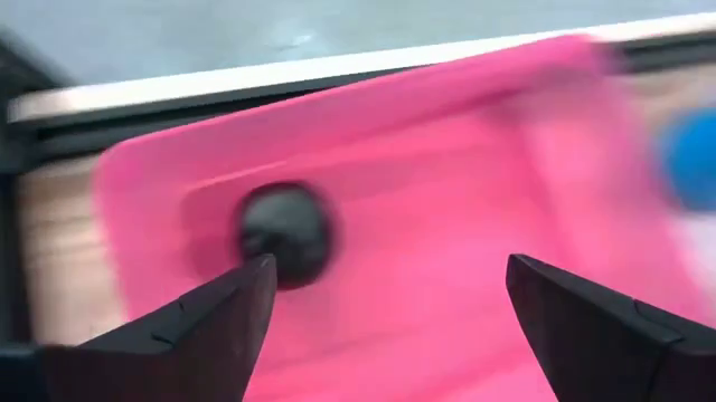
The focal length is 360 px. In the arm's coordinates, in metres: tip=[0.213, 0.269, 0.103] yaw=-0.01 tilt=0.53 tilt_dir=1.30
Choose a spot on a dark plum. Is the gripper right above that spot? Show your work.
Dark plum: at (285, 228)
Going straight down, the gripper lands at: (350, 266)
Gap right in the image ≈ -0.036 m
Gap up in the image ≈ 0.017 m
Image right, in the arm's axes = (cos(yaw), sin(yaw)) = (cos(-0.01), sin(-0.01)) = (1.000, -0.010)
Image up, in the arm's axes = (-sin(yaw), cos(yaw)) = (0.010, 1.000)
Move = gap right · image right + gap up · image up = -0.036 · (1.000, -0.010) + 0.017 · (0.010, 1.000) = (-0.036, 0.017) m
Goal = tip + move = (0.213, 0.269) + (-0.036, 0.017) = (0.177, 0.286) m
Length of the move = √((-0.036)² + 0.017²) = 0.040 m
Lined up (within 0.02 m)? 0.040 ≥ 0.02, so no
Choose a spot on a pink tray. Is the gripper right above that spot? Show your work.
Pink tray: at (448, 225)
Going straight down, the gripper lands at: (350, 266)
Gap right in the image ≈ 0.062 m
Gap up in the image ≈ 0.026 m
Image right, in the arm's axes = (cos(yaw), sin(yaw)) = (cos(-0.01), sin(-0.01)) = (1.000, -0.010)
Image up, in the arm's axes = (-sin(yaw), cos(yaw)) = (0.010, 1.000)
Move = gap right · image right + gap up · image up = 0.062 · (1.000, -0.010) + 0.026 · (0.010, 1.000) = (0.062, 0.025) m
Goal = tip + move = (0.213, 0.269) + (0.062, 0.025) = (0.275, 0.294) m
Length of the move = √(0.062² + 0.025²) = 0.067 m
Lined up (within 0.02 m)? 0.067 ≥ 0.02, so no
